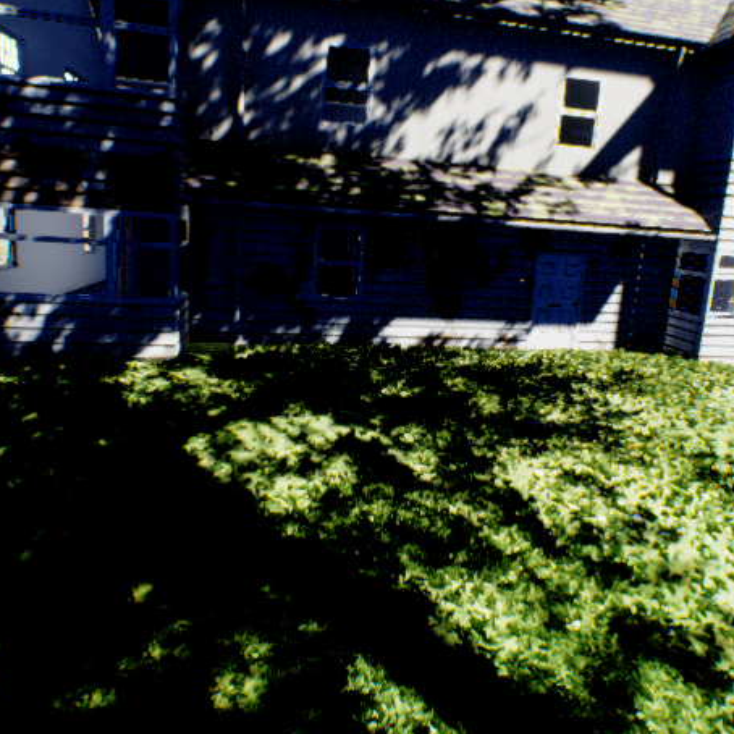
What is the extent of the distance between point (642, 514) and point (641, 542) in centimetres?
55

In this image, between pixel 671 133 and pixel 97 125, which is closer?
pixel 97 125

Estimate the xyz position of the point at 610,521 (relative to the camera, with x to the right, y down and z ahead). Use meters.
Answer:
(2.71, 1.68, 5.81)

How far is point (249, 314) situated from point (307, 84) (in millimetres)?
4692

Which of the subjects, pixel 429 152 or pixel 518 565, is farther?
pixel 429 152

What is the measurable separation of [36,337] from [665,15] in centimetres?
1470

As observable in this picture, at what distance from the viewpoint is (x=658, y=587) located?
4.99m

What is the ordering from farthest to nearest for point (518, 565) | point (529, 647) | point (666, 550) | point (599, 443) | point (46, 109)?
point (46, 109), point (599, 443), point (666, 550), point (518, 565), point (529, 647)

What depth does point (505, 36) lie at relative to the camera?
971cm

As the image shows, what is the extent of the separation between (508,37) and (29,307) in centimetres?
1033

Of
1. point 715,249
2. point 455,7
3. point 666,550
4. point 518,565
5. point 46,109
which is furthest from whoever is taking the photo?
point 715,249

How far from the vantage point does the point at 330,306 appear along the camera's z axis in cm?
1090

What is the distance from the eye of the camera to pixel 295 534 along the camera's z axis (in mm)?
5264

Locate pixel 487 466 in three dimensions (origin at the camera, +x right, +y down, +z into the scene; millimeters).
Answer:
(1565, 1242, 6754)

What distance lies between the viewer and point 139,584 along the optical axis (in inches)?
185

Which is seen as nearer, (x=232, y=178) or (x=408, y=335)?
(x=232, y=178)

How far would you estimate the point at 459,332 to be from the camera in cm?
1142

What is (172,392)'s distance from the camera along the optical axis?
8.22 m

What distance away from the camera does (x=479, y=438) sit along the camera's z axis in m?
7.26

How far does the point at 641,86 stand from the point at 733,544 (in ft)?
31.2

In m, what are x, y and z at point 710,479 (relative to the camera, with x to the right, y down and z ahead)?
(4.53, 1.45, 6.75)

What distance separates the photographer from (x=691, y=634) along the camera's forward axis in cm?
455

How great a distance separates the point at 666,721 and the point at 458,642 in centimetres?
149
